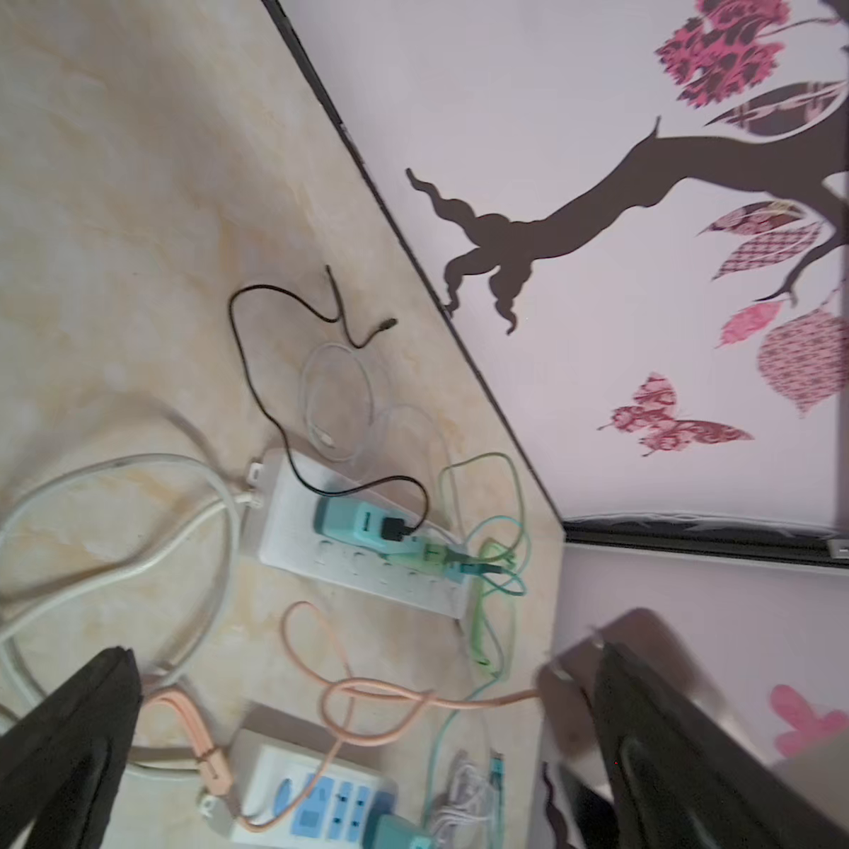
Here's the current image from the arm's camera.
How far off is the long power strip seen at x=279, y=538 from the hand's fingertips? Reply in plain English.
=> Distance from the claw tips to the long power strip seen at x=279, y=538 is estimated at 0.250 meters.
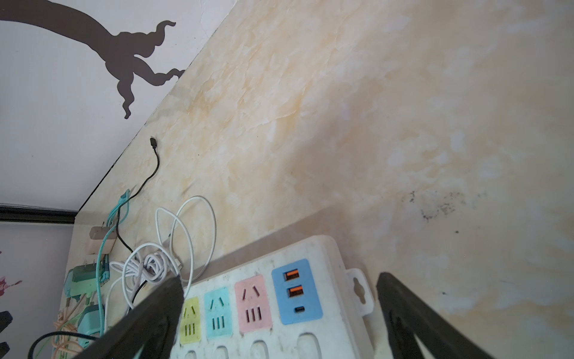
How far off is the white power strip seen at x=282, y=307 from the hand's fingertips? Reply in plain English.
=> Distance from the claw tips to the white power strip seen at x=282, y=307 is estimated at 0.063 meters.
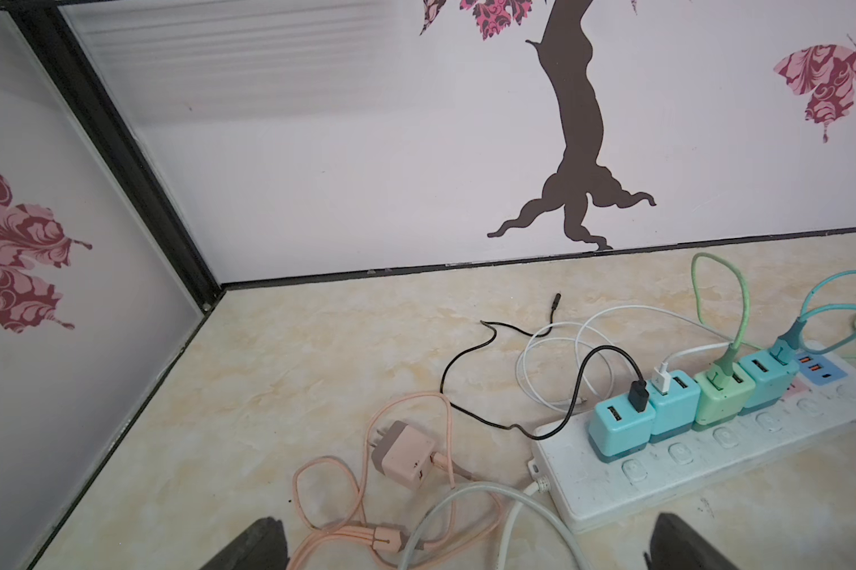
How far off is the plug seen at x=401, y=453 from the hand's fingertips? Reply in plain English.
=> Distance from the claw tips to the plug seen at x=401, y=453 is estimated at 0.248 meters.
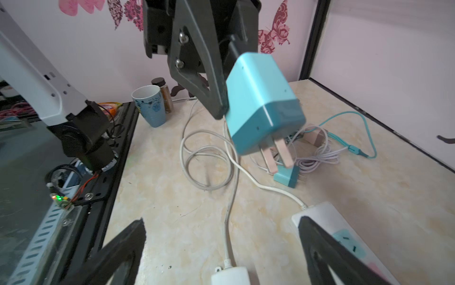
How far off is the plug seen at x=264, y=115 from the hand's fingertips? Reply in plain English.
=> Distance from the claw tips to the plug seen at x=264, y=115 is estimated at 0.066 meters.
